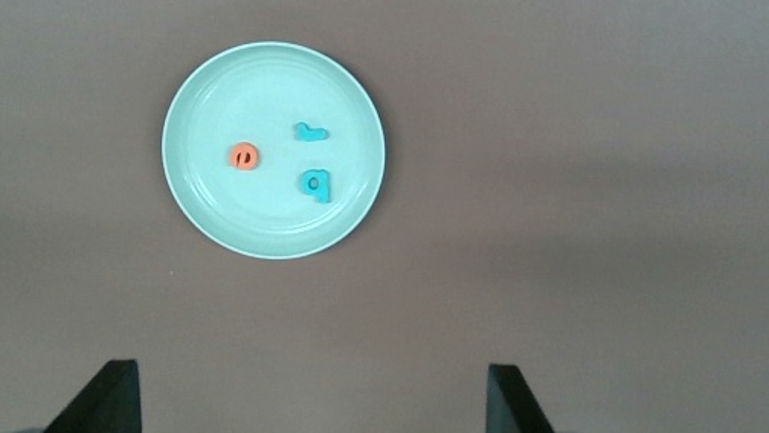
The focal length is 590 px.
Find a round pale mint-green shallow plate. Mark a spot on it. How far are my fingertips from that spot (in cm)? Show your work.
Where the fingertips would meet: at (319, 377), depth ≈ 16.4 cm
Round pale mint-green shallow plate: at (250, 95), depth ≈ 53.4 cm
Ahead = object depth - fingertip depth = 53.4 - 16.4 = 37.0 cm
Right of the fingertips ≈ -8.6 cm
Down from the fingertips ≈ -12.1 cm
Straight-line distance = √(ahead² + right² + down²) = √(37.0² + (-8.6)² + (-12.1)²) = 39.9 cm
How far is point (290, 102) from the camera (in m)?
0.536
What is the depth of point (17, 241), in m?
0.578
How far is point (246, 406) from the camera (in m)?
0.618
